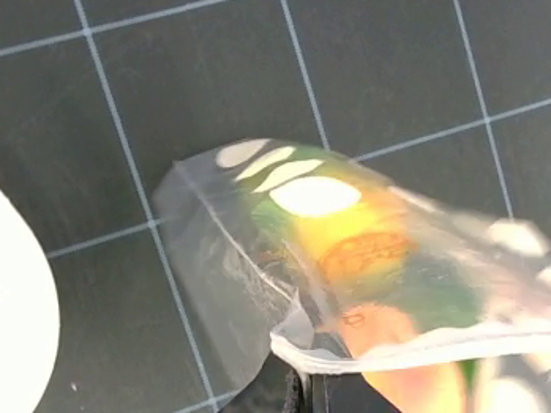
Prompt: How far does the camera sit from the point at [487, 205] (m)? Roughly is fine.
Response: 0.38m

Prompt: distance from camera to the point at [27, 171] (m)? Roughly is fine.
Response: 0.34m

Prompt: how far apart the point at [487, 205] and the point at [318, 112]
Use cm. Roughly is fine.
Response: 12cm

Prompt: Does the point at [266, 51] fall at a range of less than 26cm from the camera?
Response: No

